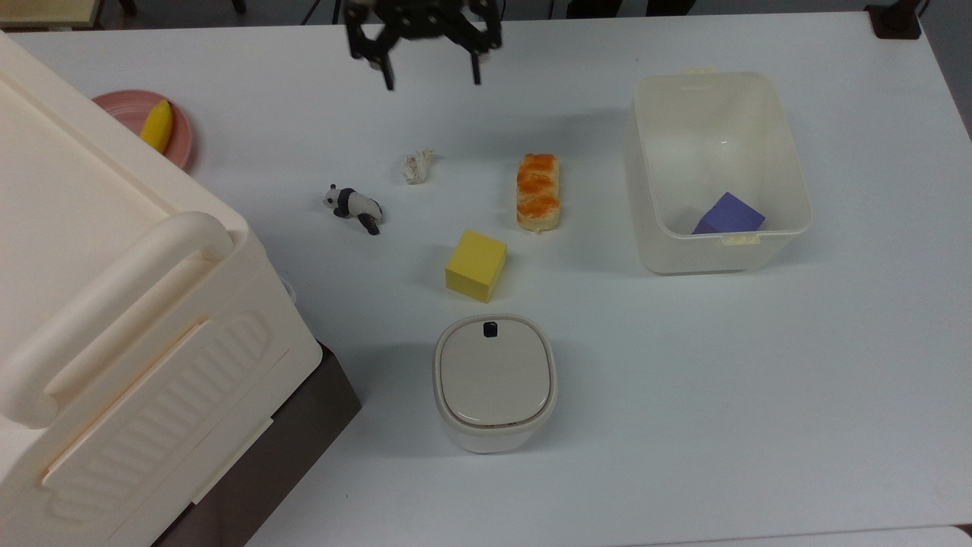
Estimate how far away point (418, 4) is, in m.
0.600
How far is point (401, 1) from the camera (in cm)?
60.0
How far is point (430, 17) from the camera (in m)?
0.632
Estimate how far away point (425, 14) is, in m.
0.639
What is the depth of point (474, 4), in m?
0.638
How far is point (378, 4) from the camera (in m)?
0.632
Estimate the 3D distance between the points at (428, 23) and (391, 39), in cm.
3.9
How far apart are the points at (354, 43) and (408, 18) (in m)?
0.067
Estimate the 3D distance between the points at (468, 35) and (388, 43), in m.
0.078
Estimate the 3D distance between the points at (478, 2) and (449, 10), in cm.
2.9
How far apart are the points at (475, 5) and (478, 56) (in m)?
0.056
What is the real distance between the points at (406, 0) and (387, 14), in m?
0.047
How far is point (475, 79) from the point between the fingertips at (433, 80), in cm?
4.7
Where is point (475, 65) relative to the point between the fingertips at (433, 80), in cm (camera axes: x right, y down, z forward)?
4.5, -0.7, -3.0
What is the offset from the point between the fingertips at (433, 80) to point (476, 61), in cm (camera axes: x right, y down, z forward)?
4.6, -1.0, -3.5
